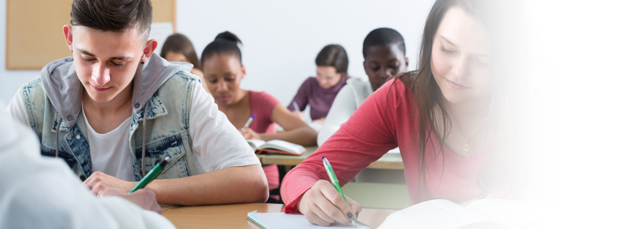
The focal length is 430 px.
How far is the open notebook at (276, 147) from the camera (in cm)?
185.6
